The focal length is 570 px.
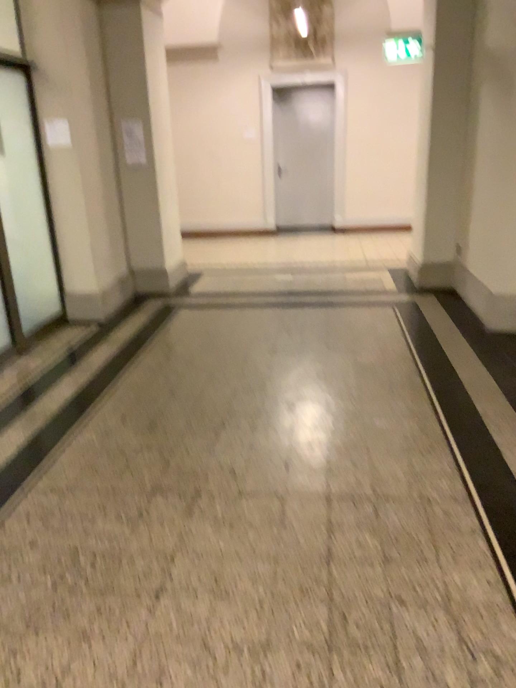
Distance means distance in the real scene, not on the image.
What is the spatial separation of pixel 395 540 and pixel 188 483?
1.02m

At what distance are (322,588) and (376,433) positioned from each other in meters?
1.26

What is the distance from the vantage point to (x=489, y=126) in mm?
4781

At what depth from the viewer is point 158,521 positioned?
2512 mm

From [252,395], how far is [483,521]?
5.74ft

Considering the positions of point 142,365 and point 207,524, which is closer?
point 207,524

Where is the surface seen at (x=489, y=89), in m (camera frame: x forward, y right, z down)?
(4.75, 1.92, -2.05)

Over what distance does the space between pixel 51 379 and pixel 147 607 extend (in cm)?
260

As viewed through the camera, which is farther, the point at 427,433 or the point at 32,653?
the point at 427,433

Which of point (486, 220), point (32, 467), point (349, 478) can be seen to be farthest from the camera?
point (486, 220)

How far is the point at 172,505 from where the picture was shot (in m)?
2.62

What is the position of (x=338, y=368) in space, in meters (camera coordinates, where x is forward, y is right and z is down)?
(4.17, 0.60, 0.23)

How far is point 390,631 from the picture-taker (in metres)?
1.88

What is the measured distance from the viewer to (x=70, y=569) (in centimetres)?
224

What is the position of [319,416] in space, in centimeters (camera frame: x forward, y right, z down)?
(343, 38, 48)

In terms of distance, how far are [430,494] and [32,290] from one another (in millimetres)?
3490

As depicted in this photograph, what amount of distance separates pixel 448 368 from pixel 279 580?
2.41 meters

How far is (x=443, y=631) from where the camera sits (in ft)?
6.15

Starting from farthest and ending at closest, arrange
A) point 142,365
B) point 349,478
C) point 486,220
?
point 486,220 → point 142,365 → point 349,478

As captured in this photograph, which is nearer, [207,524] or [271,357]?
[207,524]

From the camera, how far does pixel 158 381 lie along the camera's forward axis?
409 centimetres

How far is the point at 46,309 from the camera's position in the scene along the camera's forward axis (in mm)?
4855

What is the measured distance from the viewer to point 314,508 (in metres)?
2.56
